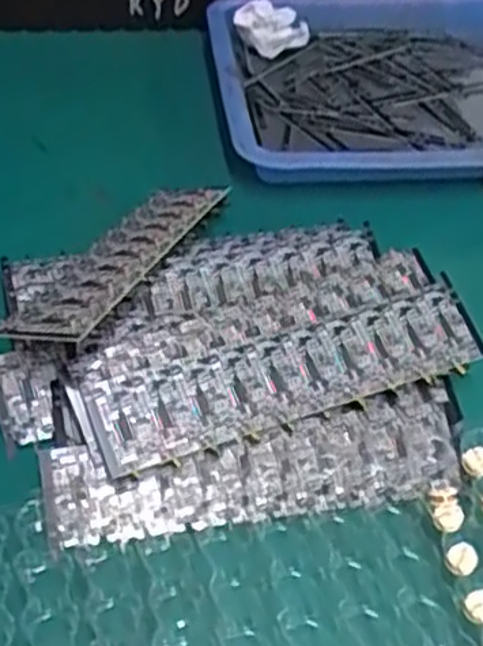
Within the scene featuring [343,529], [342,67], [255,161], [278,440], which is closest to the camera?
[343,529]

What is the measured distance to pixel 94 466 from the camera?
1.077ft

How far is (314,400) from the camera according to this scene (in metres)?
0.349

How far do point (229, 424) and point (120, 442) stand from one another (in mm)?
43

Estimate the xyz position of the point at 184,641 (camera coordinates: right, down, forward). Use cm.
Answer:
(-1.8, 10.3, 27.9)

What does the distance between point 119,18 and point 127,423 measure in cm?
35.1

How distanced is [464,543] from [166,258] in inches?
6.68

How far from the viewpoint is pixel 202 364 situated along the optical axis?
346 millimetres

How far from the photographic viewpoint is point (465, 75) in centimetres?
56.1

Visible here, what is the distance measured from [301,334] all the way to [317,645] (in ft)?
0.421

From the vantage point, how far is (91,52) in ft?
1.895

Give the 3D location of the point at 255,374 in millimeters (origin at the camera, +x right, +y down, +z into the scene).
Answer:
(5, 20, 348)

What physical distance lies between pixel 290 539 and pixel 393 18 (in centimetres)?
40.0

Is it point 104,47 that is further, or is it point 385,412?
point 104,47

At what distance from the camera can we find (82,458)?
12.96 inches

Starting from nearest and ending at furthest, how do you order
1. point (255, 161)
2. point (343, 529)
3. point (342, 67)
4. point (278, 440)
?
point (343, 529)
point (278, 440)
point (255, 161)
point (342, 67)

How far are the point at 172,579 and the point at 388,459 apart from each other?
0.103 metres

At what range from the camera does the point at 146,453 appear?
1.065ft

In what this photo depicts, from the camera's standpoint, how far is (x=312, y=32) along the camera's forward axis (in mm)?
577

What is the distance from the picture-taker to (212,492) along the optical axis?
1.082 feet

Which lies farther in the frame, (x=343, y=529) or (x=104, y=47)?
(x=104, y=47)

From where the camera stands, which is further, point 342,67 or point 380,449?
point 342,67

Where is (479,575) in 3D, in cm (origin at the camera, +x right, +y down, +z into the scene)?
(8.2, 8.7, 30.1)
